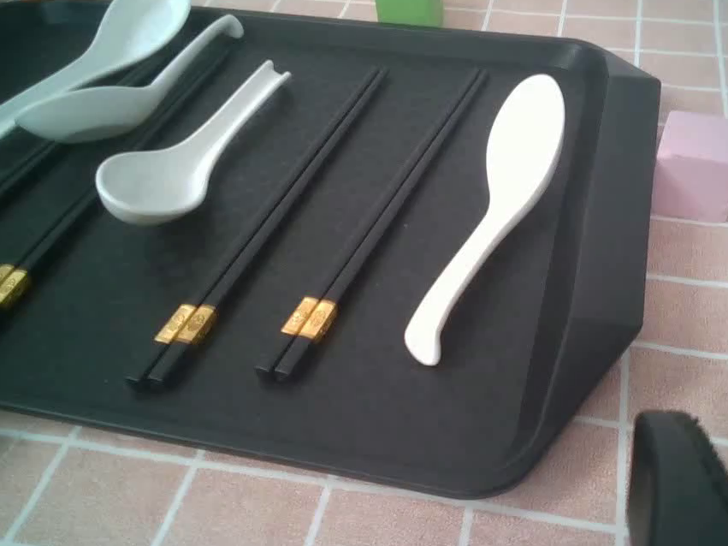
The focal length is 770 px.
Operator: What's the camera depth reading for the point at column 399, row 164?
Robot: Roughly 415 millimeters.
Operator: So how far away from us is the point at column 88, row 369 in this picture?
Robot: Roughly 341 millimeters.
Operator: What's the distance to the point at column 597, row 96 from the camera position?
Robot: Roughly 400 millimeters.
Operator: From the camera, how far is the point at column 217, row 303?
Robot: Roughly 354 millimeters.
